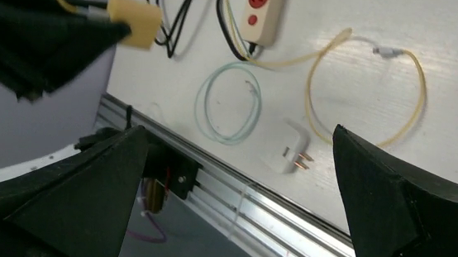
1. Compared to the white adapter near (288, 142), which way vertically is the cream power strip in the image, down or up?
up
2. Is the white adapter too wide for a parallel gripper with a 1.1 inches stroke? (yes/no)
yes
